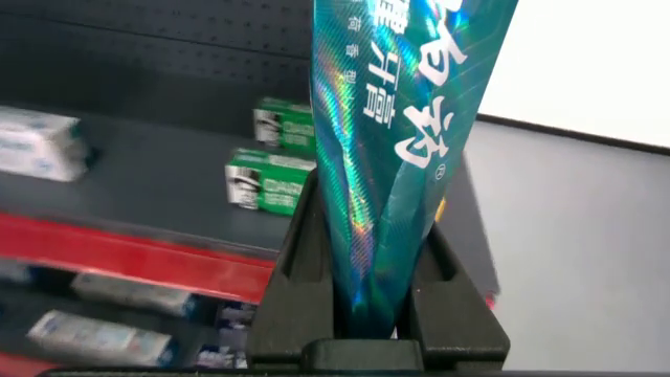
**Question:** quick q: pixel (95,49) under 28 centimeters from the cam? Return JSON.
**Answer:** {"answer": false}

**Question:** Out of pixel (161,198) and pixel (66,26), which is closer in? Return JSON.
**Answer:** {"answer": "pixel (161,198)"}

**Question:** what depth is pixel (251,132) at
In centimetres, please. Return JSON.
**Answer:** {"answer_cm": 40.2}

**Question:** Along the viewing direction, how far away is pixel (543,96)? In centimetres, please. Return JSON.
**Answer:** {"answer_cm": 218.8}

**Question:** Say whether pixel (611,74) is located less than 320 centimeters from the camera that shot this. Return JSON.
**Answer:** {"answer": true}

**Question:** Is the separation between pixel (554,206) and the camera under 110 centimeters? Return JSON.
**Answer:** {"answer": false}

